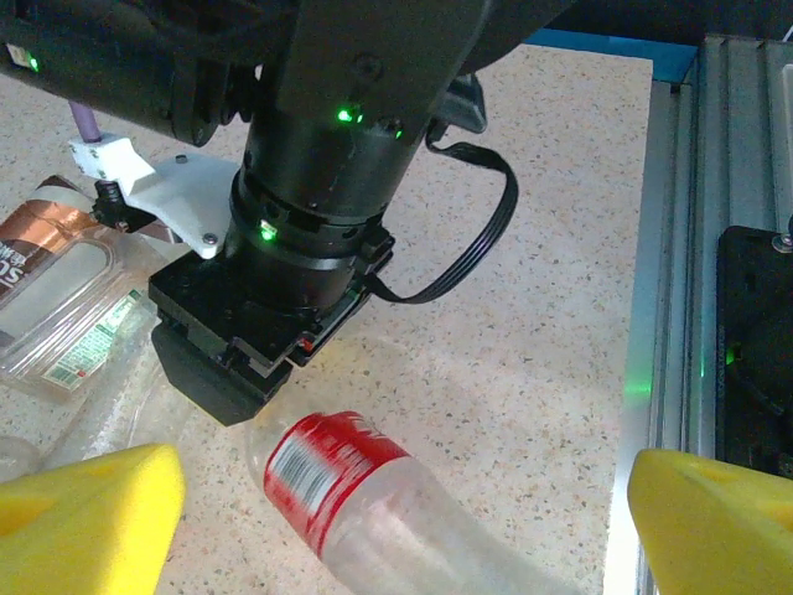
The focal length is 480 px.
end effector lateral offset to the red-labelled bottle near (361, 485):
0.018 m to the left
Wrist image vertical direction from the gripper's centerline for the red-labelled bottle near (361, 485):
down
forward distance from the gripper tips along the gripper's axis to the red-labelled bottle near (361, 485):
0.079 m
